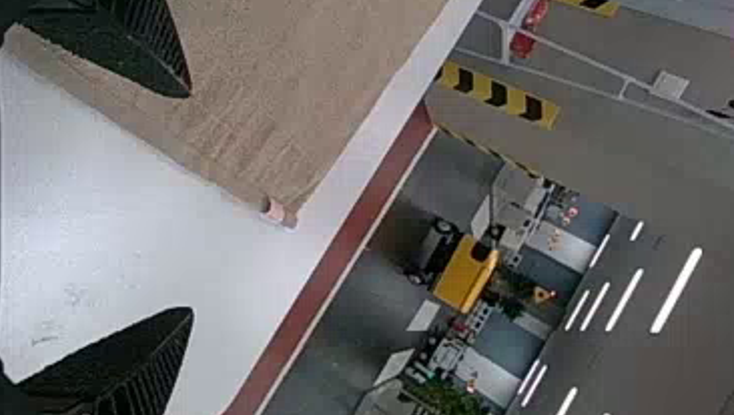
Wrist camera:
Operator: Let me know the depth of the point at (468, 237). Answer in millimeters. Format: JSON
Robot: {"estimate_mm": 4634}
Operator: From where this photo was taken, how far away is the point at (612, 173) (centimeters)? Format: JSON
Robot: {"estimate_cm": 223.7}
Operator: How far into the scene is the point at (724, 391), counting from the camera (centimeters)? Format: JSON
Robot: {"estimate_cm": 340.0}
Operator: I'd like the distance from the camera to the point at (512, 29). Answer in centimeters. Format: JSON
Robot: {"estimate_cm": 190.2}
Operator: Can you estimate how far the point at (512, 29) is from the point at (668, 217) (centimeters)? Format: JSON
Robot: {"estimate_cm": 135.8}
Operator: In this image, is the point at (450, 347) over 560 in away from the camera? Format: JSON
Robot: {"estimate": false}
